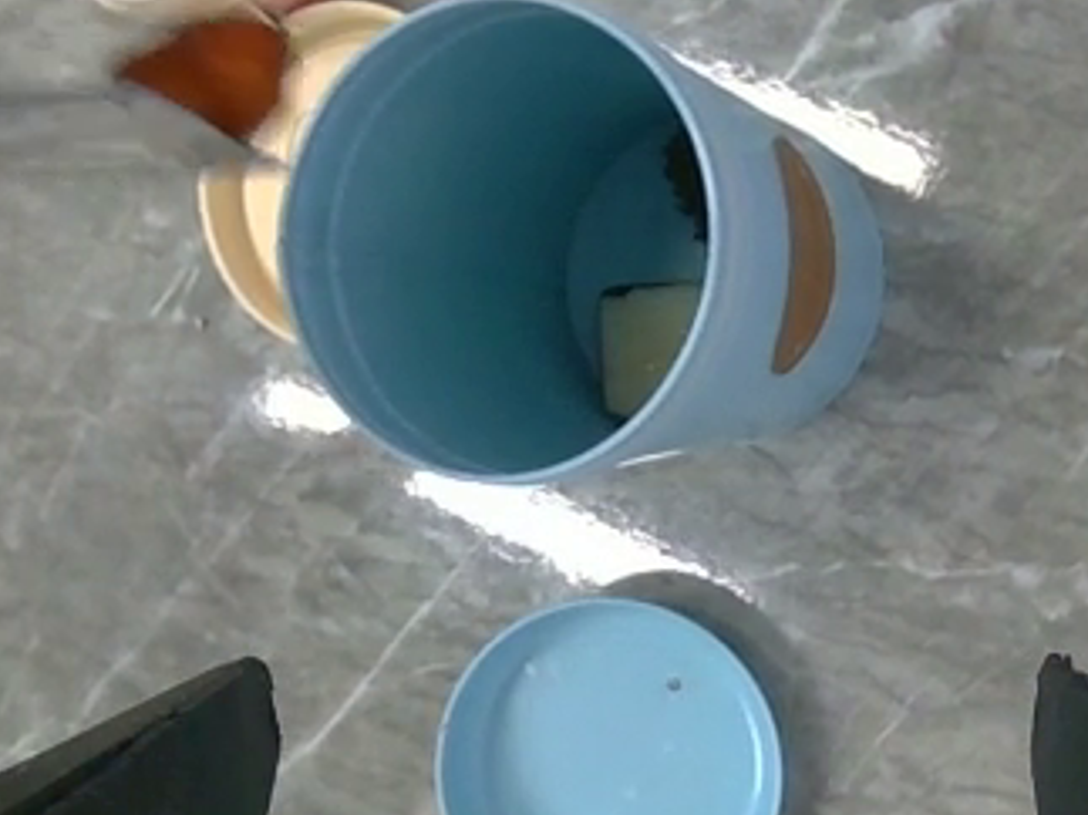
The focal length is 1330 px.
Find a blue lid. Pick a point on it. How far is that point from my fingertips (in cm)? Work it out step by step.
Where the fingertips would meet: at (644, 693), depth ≈ 14.9 cm
Blue lid: at (611, 769), depth ≈ 44.6 cm
Ahead = object depth - fingertip depth = 44.6 - 14.9 = 29.7 cm
Right of the fingertips ≈ -2.2 cm
Down from the fingertips ≈ 6.3 cm
Distance = √(ahead² + right² + down²) = √(29.7² + (-2.2)² + 6.3²) = 30.4 cm
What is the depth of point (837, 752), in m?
0.433
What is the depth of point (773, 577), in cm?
43.3
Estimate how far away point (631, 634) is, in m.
0.441
